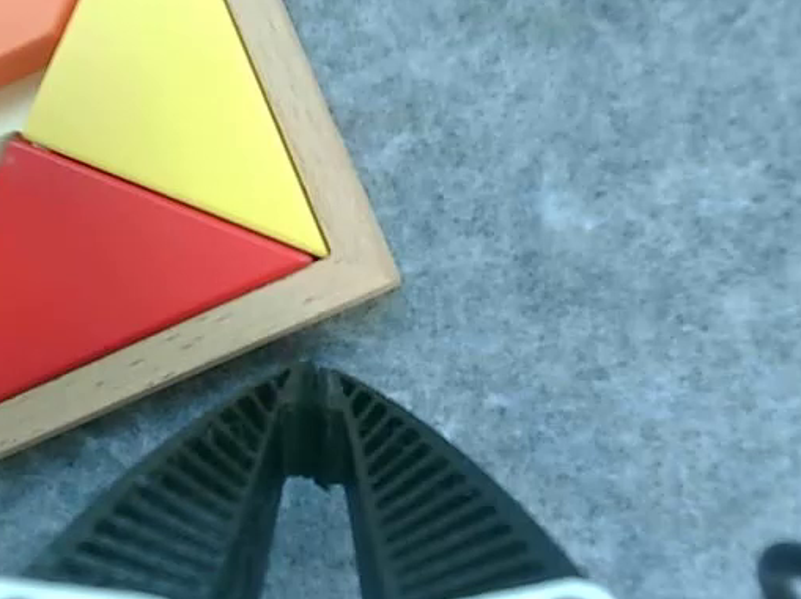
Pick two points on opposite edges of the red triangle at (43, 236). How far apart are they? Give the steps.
Physical size ≈ 4.6 cm
Endpoints: (6, 152), (98, 357)
Size in pixels = √((98 − 6)² + (357 − 152)²) = 225 px
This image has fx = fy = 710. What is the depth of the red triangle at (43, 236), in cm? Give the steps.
Depth = focal length × physical size / size in pixels = 710 × 4.6 / 225 = 14.5 cm
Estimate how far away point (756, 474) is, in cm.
12.3
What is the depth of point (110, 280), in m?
0.137
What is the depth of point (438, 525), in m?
0.089
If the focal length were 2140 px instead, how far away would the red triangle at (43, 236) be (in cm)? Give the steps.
Depth = focal length × physical size / size in pixels = 2140 × 4.6 / 225 = 43.8 cm
